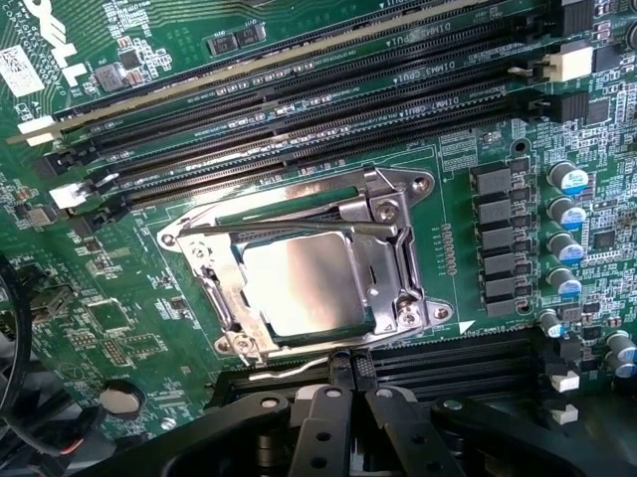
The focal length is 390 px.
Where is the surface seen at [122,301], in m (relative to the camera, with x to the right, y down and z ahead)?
(-0.084, 0.025, 0.168)

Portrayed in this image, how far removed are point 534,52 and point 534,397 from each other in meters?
0.14

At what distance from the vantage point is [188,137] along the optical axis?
128 millimetres

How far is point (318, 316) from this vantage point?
0.501 feet

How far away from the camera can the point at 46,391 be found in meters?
0.23

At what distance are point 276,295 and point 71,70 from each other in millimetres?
101

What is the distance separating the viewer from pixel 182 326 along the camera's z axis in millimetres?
173

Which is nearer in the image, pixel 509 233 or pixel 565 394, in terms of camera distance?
pixel 509 233

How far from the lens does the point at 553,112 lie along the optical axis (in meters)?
0.10

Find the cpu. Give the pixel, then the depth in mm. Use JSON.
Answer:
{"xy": [304, 283], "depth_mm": 146}

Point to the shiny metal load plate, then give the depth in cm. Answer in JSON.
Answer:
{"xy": [392, 249], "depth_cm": 13.7}

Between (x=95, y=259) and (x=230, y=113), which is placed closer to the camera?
(x=230, y=113)

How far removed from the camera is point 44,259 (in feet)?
0.53

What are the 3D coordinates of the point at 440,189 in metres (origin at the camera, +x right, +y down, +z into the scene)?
(0.041, -0.018, 0.132)

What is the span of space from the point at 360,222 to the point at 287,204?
2.6 cm

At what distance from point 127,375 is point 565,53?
214mm

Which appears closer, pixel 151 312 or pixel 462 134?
pixel 462 134

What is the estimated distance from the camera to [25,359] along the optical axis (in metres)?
0.15

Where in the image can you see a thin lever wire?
(288, 226)

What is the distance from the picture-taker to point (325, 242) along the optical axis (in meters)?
0.14
